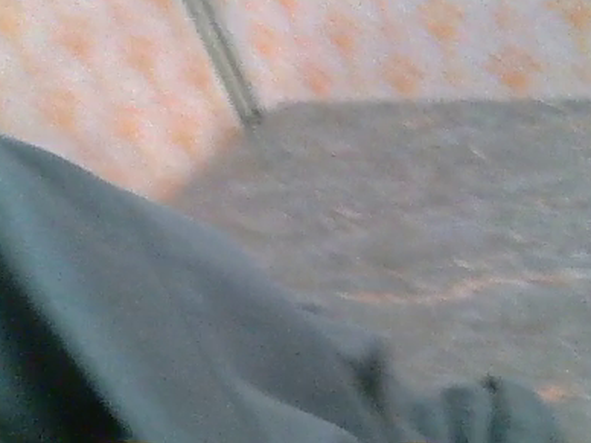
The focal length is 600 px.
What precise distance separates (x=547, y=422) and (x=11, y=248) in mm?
308

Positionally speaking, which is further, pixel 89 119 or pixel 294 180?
pixel 89 119

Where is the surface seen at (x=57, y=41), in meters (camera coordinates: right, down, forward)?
(-0.296, -0.223, 0.737)

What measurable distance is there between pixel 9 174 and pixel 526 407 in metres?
0.31

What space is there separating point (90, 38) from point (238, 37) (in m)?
0.21

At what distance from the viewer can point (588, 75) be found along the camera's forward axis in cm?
58.4

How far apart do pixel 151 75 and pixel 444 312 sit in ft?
1.87

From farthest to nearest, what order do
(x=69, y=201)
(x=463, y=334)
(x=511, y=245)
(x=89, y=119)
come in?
(x=89, y=119) > (x=511, y=245) > (x=463, y=334) > (x=69, y=201)

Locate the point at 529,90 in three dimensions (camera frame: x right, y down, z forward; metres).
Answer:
(0.244, -0.136, 0.634)

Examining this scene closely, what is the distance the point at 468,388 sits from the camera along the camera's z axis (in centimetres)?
34.1

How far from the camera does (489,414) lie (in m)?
0.32

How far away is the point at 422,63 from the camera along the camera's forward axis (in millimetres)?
698

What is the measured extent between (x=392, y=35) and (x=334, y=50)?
96mm

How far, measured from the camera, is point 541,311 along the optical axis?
406 millimetres

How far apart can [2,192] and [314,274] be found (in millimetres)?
407

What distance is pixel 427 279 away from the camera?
0.47 m

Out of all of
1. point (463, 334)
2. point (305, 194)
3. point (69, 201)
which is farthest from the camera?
point (305, 194)

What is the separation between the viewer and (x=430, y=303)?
45.2 cm

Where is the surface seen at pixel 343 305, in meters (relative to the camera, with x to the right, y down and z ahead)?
(0.039, 0.069, 0.487)

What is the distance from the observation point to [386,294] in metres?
0.48

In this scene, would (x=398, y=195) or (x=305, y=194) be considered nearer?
(x=398, y=195)

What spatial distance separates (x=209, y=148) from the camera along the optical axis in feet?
3.01
